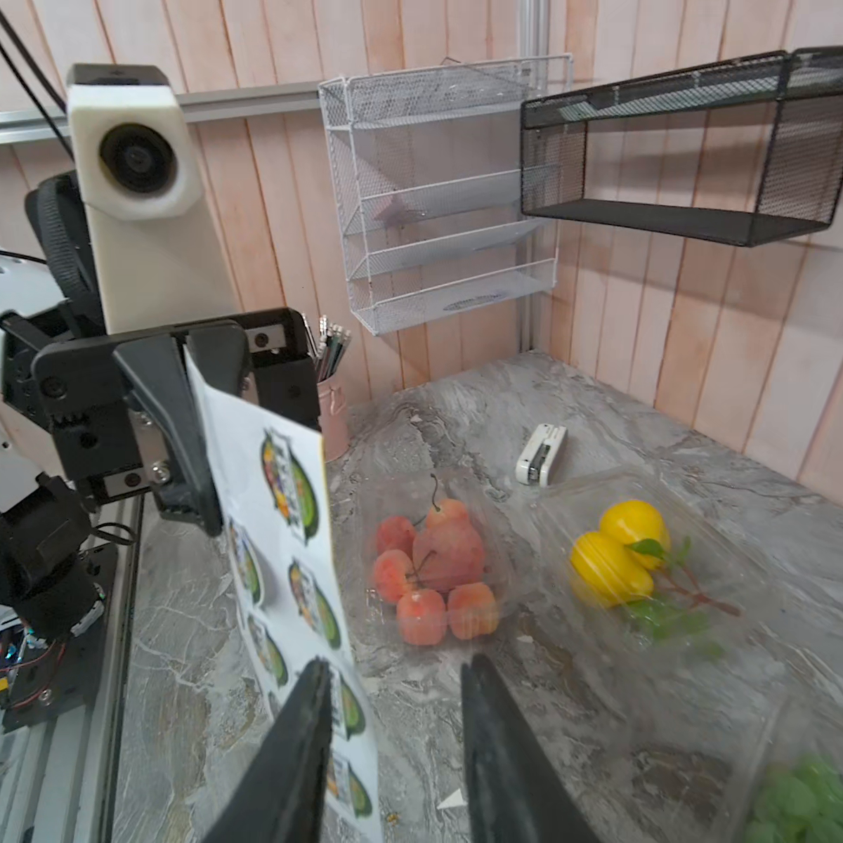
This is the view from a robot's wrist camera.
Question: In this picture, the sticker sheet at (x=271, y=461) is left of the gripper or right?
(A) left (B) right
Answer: A

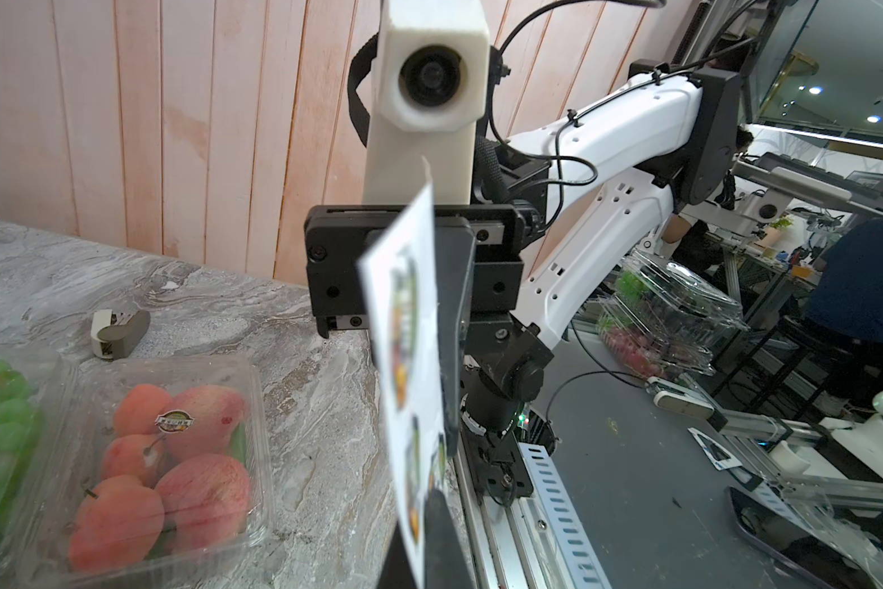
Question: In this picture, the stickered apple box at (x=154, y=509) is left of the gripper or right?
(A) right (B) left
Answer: B

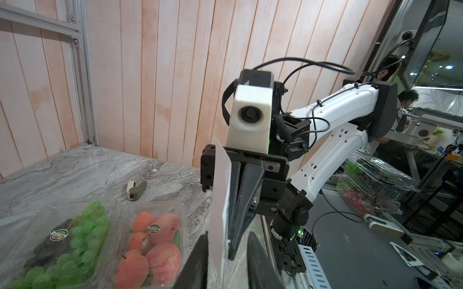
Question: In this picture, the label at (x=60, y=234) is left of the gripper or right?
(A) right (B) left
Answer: B

